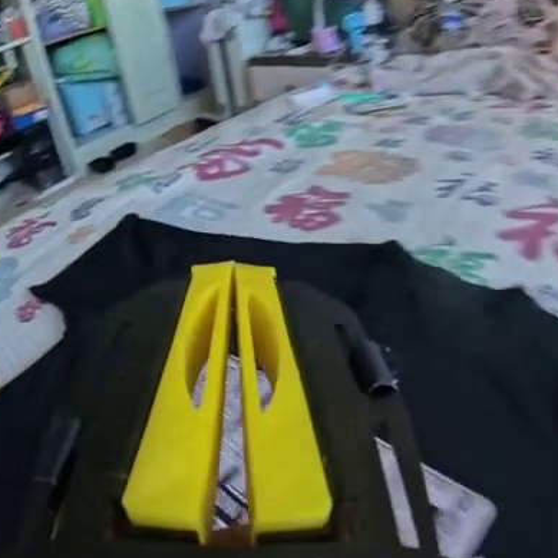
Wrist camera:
Work out how far point (23, 38) is from the camera's viewpoint. In centimeters, please.

195 cm.

Estimate the camera's range to point (224, 26). In centimeters, please.

211 cm.

distance from point (19, 139) to point (114, 131) (centimeters)?

69 cm.

what depth is point (114, 131) at
In centimeters, please.

270 cm.

which is deeper point (377, 244) or point (10, 16)

Point (10, 16).

From this vantage point, how far off is point (5, 2) (centimeters)?

193 cm.

From this vantage point, how far off is point (19, 139) (centimeters)?

225 cm.

Point (224, 26) from point (23, 38), distance (centimeters)?

127 cm.

